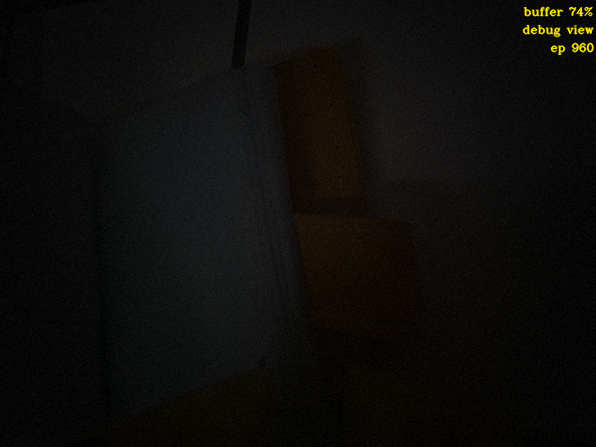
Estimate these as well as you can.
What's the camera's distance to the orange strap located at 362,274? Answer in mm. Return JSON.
{"answer_mm": 82}
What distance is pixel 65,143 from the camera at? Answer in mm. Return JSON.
{"answer_mm": 108}
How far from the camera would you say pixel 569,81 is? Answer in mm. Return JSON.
{"answer_mm": 83}
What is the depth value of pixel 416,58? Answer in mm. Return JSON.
{"answer_mm": 96}
